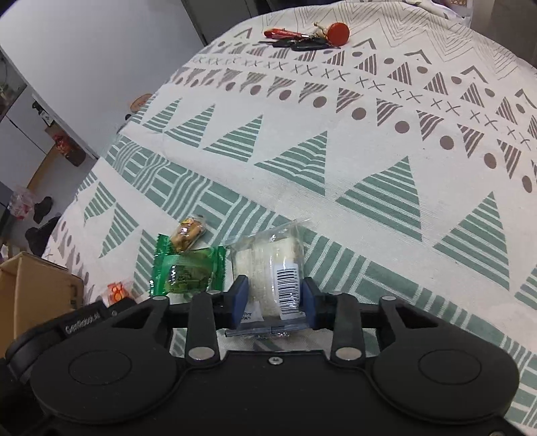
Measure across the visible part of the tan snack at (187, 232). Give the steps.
True span ~ 2.0 cm
Opposite edges: (178, 225), (196, 240)
Apparent span = sqrt((196 - 178)**2 + (240 - 225)**2) = 23 px
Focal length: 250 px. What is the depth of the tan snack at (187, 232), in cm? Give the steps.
Distance = focal length * true span / apparent span = 250 * 2.0 / 23 = 21.7 cm
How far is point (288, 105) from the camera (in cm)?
25.7
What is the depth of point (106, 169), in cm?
32.2
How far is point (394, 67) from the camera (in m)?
0.243
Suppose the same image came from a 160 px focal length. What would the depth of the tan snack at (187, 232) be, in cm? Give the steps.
Distance = focal length * true span / apparent span = 160 * 2.0 / 23 = 13.9 cm
